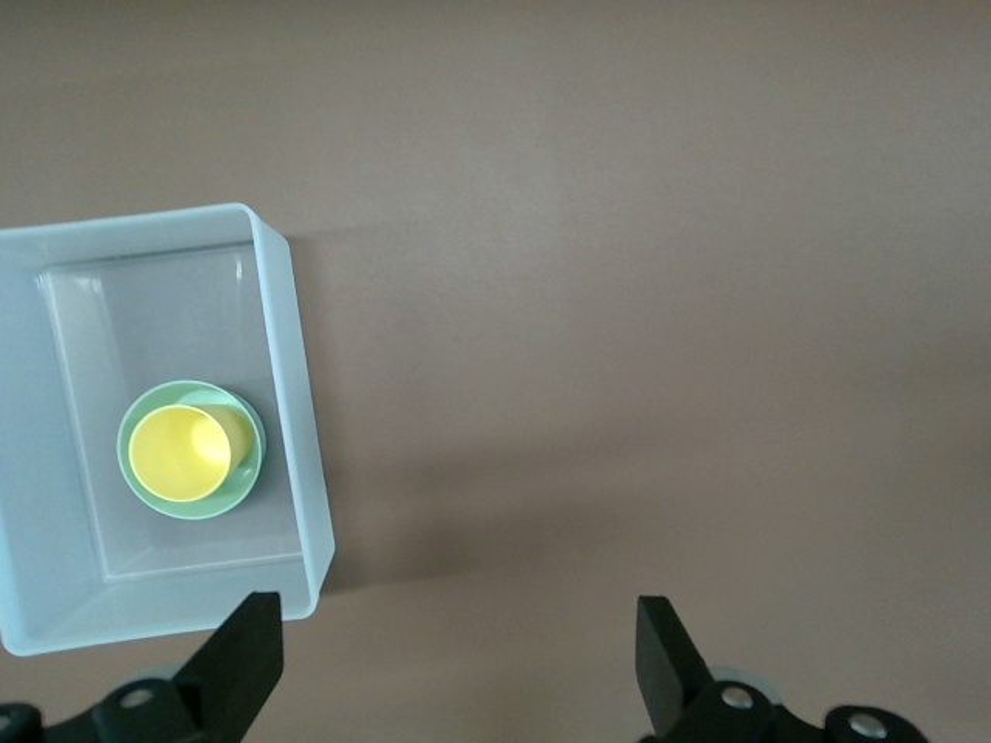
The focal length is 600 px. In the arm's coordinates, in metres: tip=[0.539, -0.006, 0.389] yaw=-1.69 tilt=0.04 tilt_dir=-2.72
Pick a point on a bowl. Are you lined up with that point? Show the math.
Bowl: pixel (198, 508)
Going straight down, the gripper lands at: (479, 392)
Offset right in the image ≈ -0.242 m
Offset up in the image ≈ -0.085 m
Image right, in the arm's axes = (cos(yaw), sin(yaw)) = (cos(-1.69), sin(-1.69)) = (-0.119, -0.993)
Image up, in the arm's axes = (-sin(yaw), cos(yaw)) = (0.993, -0.119)
Move = offset right × image right + offset up × image up = -0.242 × (-0.119, -0.993) + (-0.085) × (0.993, -0.119) = (-0.056, 0.250) m
New position = tip + move = (0.539, -0.006) + (-0.056, 0.250) = (0.483, 0.244) m
Length of the move = √((-0.056)² + 0.250²) = 0.256 m
Lined up (within 0.02 m)? 0.256 ≥ 0.02, so no
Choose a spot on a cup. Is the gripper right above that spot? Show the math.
Cup: pixel (178, 451)
Going straight down, the gripper lands at: (479, 392)
Offset right in the image ≈ -0.245 m
Offset up in the image ≈ -0.031 m
Image right, in the arm's axes = (cos(yaw), sin(yaw)) = (cos(-1.69), sin(-1.69)) = (-0.119, -0.993)
Image up, in the arm's axes = (-sin(yaw), cos(yaw)) = (0.993, -0.119)
Move = offset right × image right + offset up × image up = -0.245 × (-0.119, -0.993) + (-0.031) × (0.993, -0.119) = (-0.002, 0.247) m
New position = tip + move = (0.539, -0.006) + (-0.002, 0.247) = (0.537, 0.241) m
Length of the move = √((-0.002)² + 0.247²) = 0.247 m
Lined up (within 0.02 m)? 0.247 ≥ 0.02, so no
